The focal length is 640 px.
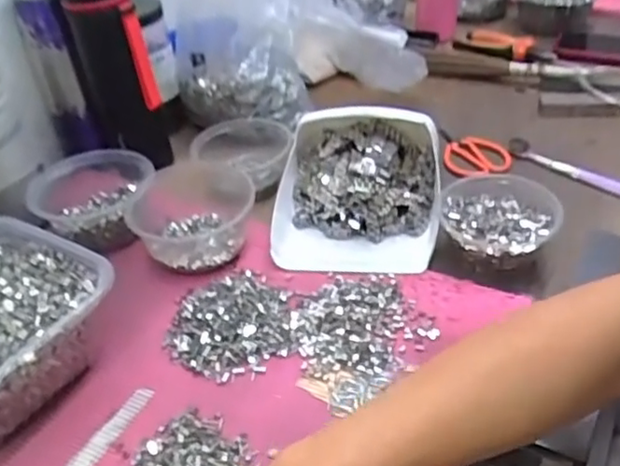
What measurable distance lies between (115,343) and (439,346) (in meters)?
0.26

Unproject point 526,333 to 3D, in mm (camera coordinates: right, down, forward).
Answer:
(122, 57, 353)

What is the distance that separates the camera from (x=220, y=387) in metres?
0.48

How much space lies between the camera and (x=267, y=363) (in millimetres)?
493

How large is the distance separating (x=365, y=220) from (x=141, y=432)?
27.0 centimetres

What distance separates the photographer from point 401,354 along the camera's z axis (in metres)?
0.49

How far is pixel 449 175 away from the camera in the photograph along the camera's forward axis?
2.276 ft

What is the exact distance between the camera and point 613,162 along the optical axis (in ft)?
2.20

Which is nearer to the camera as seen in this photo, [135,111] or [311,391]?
[311,391]

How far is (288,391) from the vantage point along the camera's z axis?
470mm

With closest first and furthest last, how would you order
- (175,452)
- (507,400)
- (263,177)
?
(507,400), (175,452), (263,177)

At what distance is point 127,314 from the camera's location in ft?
1.83

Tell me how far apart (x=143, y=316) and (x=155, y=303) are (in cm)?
1.5

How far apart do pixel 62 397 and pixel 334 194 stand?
0.954 ft

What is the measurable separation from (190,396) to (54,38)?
408 mm

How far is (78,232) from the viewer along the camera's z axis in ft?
1.96

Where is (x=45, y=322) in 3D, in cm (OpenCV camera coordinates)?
(-18.4, 6.3, 45.6)

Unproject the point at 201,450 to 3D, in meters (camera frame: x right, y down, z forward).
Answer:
(-0.073, 0.147, 0.435)

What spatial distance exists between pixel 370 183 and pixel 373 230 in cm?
4.6

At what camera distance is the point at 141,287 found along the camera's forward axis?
58.0cm

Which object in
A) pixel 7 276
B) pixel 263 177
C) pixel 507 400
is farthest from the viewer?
pixel 263 177

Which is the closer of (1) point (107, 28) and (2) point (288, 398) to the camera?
(2) point (288, 398)

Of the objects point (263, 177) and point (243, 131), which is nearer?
point (263, 177)
